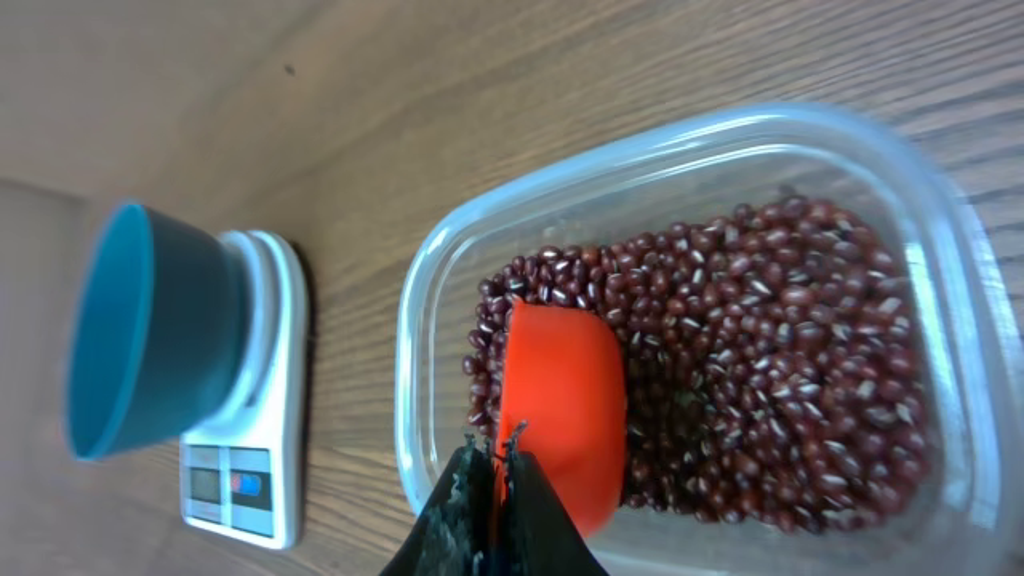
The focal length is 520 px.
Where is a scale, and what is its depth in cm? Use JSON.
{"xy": [244, 445], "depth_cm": 35.6}
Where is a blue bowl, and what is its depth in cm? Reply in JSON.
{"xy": [162, 319], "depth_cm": 28.9}
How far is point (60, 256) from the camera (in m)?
0.94
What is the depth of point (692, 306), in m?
0.16
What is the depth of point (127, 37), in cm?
51.0
